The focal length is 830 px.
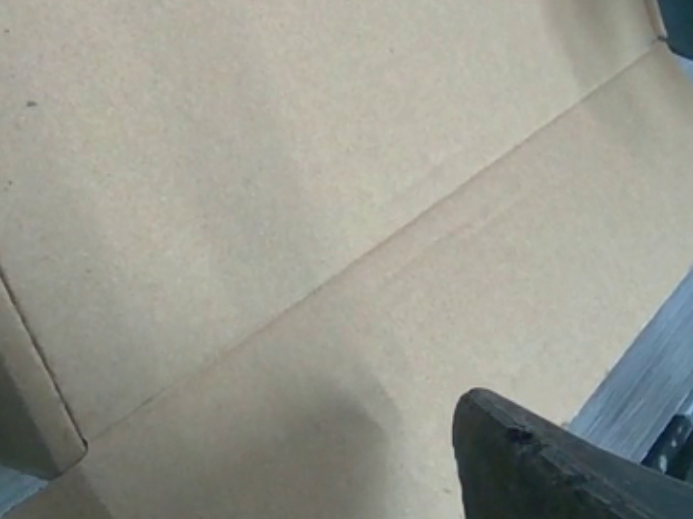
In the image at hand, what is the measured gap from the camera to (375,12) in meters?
0.19

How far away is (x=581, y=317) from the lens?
0.737 ft

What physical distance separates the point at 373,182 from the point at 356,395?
0.05m

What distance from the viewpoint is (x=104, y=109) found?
13.6 centimetres

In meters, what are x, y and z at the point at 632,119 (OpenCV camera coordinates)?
(0.086, -0.043, 0.272)

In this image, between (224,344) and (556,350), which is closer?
(224,344)

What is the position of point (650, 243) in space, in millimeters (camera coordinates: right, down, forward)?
(87, -4, 258)

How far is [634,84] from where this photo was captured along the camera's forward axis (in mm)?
280

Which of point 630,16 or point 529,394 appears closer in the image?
point 529,394

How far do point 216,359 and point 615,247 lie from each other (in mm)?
141

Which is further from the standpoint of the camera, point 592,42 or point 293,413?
point 592,42

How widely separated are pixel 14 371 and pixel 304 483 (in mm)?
58

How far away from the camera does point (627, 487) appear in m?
0.10

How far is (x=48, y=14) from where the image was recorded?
0.427 feet

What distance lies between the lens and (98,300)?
5.12 inches

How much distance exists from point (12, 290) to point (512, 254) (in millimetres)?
129

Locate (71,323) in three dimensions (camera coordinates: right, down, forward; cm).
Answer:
(-4.4, 1.0, 12.6)

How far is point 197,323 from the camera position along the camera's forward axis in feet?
0.47

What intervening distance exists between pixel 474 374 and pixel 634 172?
0.11 m

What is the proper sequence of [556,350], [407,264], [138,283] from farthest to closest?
[556,350] → [407,264] → [138,283]

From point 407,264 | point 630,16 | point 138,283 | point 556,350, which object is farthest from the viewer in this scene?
point 630,16

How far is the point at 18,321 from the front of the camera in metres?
0.12
